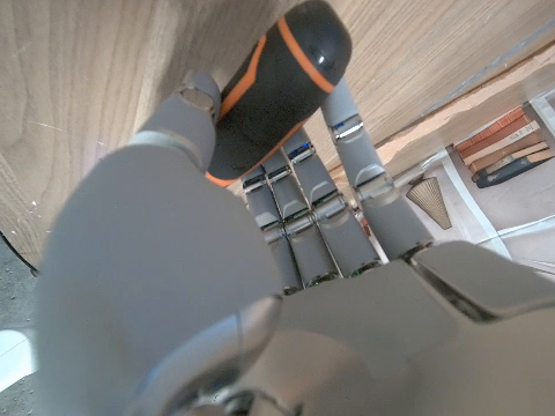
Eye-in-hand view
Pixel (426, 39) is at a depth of 22.2 cm.
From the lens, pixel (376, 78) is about 24.9 cm away.
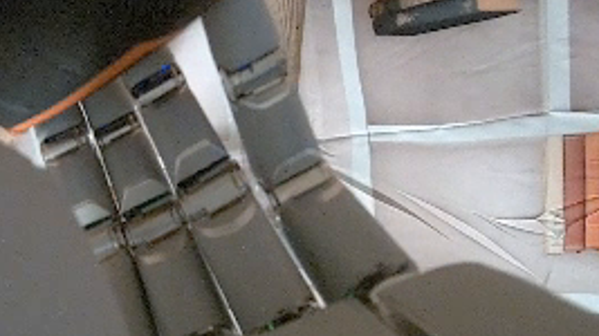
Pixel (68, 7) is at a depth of 10.0 cm.
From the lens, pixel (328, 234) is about 11.8 cm away.
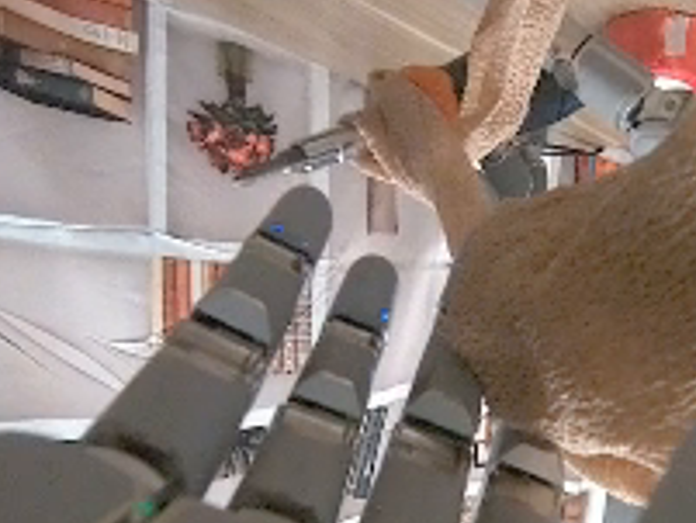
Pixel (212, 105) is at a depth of 77.3 cm.
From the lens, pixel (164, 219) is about 73.9 cm away.
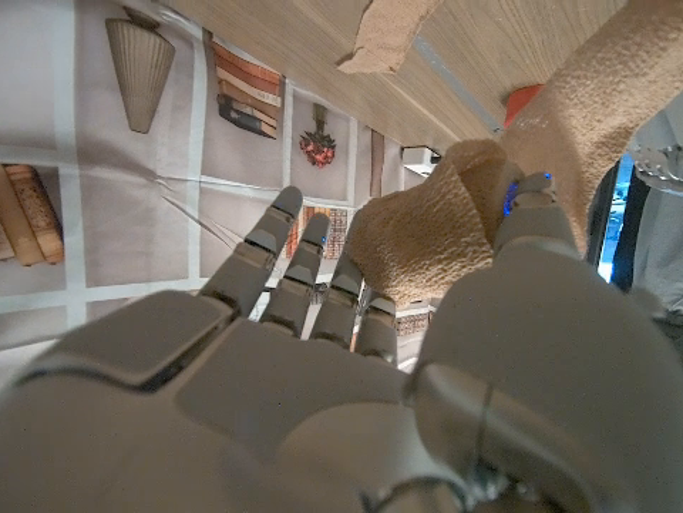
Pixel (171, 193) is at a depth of 49.1 cm.
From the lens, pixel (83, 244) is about 41.0 cm away.
